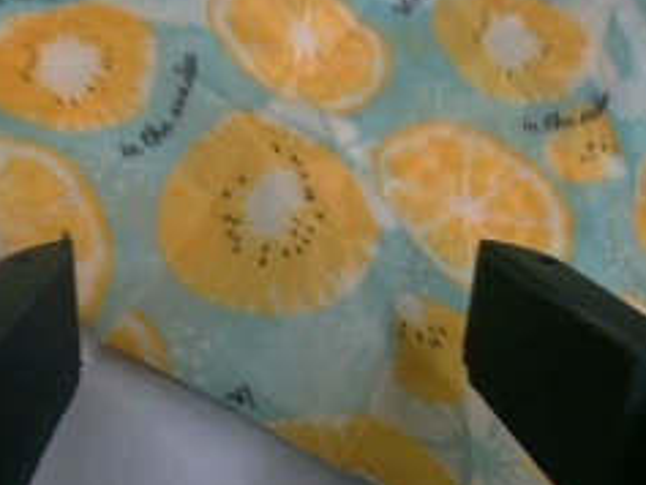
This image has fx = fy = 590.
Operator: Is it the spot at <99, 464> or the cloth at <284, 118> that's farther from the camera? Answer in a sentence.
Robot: Of the spot at <99, 464> and the cloth at <284, 118>, the more distant from the viewpoint is the cloth at <284, 118>.
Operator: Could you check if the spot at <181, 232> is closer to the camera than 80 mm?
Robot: No.
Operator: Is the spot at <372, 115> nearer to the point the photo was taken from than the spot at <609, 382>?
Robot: No.
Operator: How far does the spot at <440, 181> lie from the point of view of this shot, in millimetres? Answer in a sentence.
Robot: In camera coordinates, the spot at <440, 181> has a depth of 153 mm.
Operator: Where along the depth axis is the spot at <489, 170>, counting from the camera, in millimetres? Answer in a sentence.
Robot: Looking through the camera, the spot at <489, 170> is about 159 mm away.
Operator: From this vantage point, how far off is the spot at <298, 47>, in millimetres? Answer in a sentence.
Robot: Seen from the camera, the spot at <298, 47> lies at a depth of 163 mm.
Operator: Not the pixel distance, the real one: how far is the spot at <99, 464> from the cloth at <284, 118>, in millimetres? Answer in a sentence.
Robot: From the spot at <99, 464> to the cloth at <284, 118> it is 87 mm.
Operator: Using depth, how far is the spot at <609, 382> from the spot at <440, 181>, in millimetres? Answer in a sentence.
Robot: Measured in 3D, the distance from the spot at <609, 382> to the spot at <440, 181> is 86 mm.
